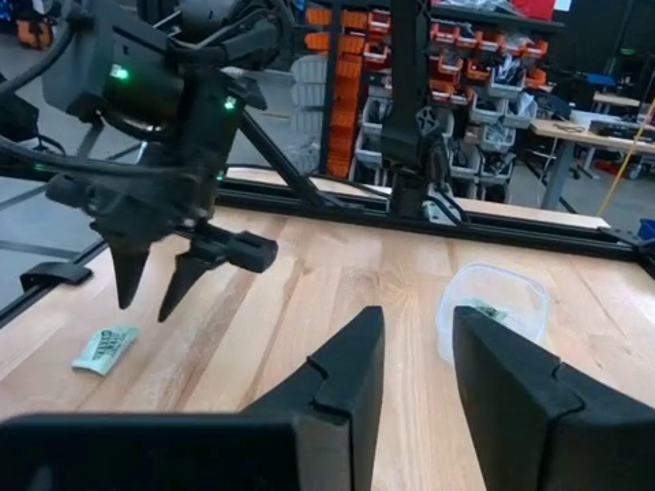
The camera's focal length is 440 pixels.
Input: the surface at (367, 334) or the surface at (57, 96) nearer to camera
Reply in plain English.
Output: The surface at (367, 334), it seems.
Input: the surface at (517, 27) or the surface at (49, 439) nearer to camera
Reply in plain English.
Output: The surface at (49, 439), it seems.
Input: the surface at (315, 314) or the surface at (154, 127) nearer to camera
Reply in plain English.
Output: The surface at (154, 127), it seems.
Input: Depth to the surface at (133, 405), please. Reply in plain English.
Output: Depth: 33.9 cm.
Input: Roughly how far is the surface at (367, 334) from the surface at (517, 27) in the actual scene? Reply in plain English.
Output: They're about 220.9 cm apart.
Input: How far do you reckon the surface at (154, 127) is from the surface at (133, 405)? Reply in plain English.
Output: I get 20.6 cm.
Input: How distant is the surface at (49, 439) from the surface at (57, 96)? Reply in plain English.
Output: Roughly 31.9 cm.
